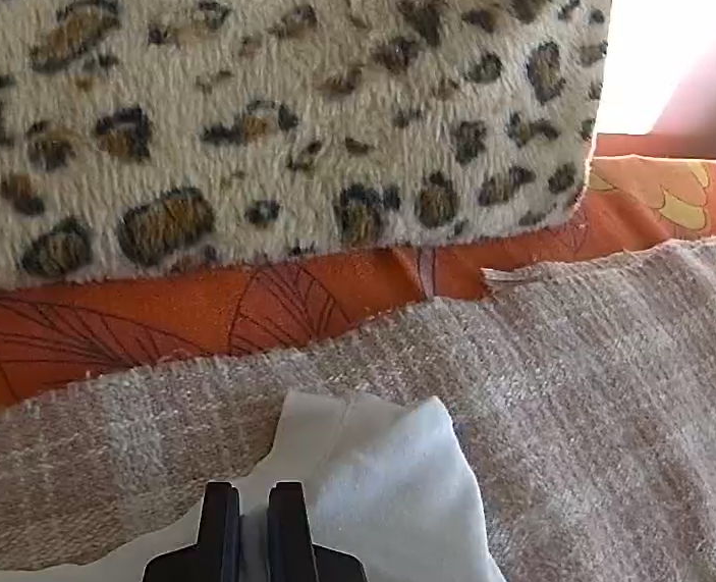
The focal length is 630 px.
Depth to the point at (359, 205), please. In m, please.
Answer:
I'd say 0.190 meters.
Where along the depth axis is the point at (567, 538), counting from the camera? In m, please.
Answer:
0.149 meters, roughly.
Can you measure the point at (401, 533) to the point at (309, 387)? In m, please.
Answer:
About 0.049 meters, straight-line.
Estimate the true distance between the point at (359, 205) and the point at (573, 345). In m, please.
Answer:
They're about 0.084 meters apart.
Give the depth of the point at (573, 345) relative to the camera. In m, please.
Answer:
It's 0.200 meters away.
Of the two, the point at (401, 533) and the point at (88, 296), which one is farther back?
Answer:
The farther one is the point at (88, 296).
